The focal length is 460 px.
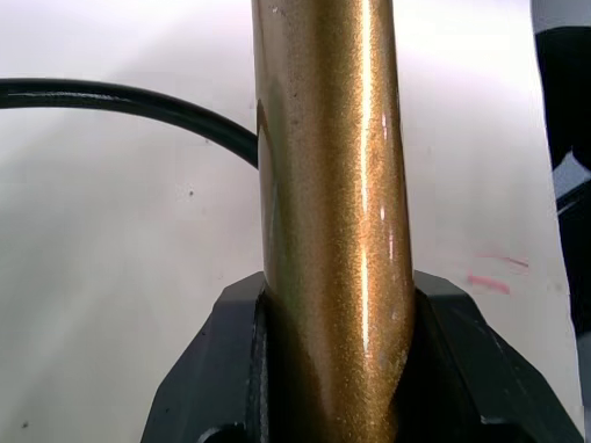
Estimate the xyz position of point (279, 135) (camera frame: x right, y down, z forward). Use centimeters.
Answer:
(-0.3, -1.3, 7.2)

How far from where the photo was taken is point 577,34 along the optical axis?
96.5 centimetres

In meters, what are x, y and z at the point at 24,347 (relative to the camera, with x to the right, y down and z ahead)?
(-0.089, 0.041, 0.146)

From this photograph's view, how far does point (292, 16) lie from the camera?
7.1cm

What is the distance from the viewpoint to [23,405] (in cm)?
13.4

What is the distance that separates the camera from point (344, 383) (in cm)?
6.4

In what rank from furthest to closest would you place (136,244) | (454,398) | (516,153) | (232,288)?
(516,153) → (136,244) → (232,288) → (454,398)

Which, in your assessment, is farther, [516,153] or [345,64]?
[516,153]

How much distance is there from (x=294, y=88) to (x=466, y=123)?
0.833ft

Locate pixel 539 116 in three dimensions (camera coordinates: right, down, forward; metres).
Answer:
(0.168, -0.072, 0.318)

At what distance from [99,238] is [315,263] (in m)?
0.139

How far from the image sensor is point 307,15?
0.230 ft

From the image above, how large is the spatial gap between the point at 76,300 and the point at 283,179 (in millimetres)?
123

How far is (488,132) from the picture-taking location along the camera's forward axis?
0.958 ft

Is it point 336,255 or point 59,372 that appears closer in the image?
point 336,255

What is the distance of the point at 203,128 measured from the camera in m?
0.122

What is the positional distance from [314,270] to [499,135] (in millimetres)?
265

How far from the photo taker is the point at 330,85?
0.069 metres

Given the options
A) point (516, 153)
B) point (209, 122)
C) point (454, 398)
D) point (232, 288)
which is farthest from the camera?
point (516, 153)

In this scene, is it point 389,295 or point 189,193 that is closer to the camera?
point 389,295

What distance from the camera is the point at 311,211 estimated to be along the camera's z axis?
0.068 m
